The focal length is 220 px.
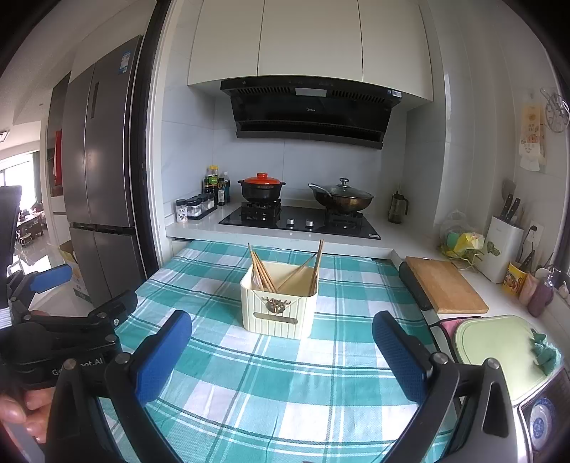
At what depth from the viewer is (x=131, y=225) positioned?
2.953 feet

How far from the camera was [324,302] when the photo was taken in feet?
1.965

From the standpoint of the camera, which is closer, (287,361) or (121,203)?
(287,361)

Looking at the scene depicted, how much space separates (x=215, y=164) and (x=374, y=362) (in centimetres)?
140.4

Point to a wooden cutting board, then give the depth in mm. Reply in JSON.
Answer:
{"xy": [445, 289], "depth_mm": 511}

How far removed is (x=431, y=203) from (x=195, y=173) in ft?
4.142

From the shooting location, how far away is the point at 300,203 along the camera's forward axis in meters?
1.385

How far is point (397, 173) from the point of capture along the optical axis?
121.1 centimetres

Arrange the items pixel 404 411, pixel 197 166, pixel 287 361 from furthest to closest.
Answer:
pixel 197 166 → pixel 287 361 → pixel 404 411

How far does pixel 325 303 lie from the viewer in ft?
1.942

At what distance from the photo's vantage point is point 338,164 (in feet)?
4.137

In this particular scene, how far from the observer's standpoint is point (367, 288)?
2.165 ft

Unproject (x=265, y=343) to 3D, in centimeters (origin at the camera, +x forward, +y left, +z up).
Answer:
(45.3, 3.4, -21.5)

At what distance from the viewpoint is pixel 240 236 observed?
90.1 centimetres

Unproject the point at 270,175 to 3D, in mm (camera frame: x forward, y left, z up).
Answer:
(1344, 68, 453)

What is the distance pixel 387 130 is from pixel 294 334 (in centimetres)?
130.4

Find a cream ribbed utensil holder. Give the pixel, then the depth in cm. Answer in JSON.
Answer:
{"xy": [280, 308], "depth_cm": 43.4}

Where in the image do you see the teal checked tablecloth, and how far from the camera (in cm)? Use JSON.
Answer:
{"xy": [249, 384], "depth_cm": 35.0}

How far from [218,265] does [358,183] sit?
99.9cm

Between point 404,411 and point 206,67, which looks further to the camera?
point 206,67
